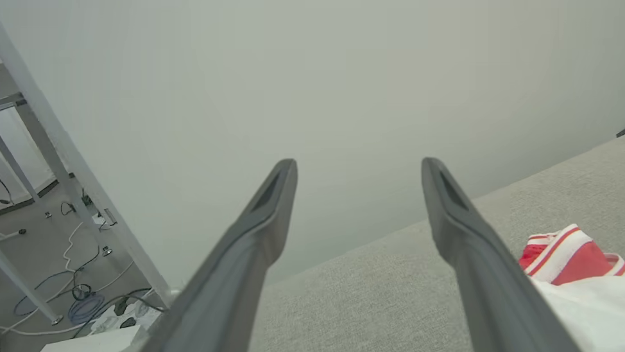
(1) The spot at [219, 0] from the spot at [396, 260], distance in centimeters?
Solution: They're about 45.1 cm apart.
(2) From the camera, how far is the spot at [541, 8] in centimeters?
Solution: 53.6 cm, roughly.
(3) how far behind the spot at [56, 39], depth-wise, is the spot at [599, 21] in centimeters?
Solution: It's 10.1 cm deeper.
(4) Report the depth value at the spot at [219, 0]. Give it in centimeters.
Solution: The camera is 46.5 cm from the spot at [219, 0].
(5) Based on this photo, what's the distance between the spot at [599, 21] and the spot at [10, 184] in centimeters?
Solution: approx 321.8 cm
